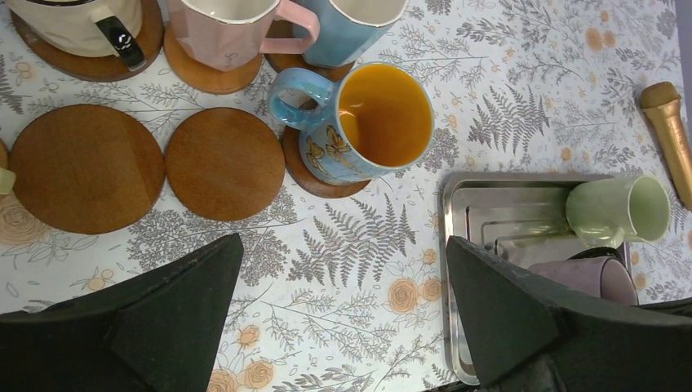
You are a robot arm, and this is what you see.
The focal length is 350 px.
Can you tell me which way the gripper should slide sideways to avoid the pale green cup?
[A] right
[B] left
B
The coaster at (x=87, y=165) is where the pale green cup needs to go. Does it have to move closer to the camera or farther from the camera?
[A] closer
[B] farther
A
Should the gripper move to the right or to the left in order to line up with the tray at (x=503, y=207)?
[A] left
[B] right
B
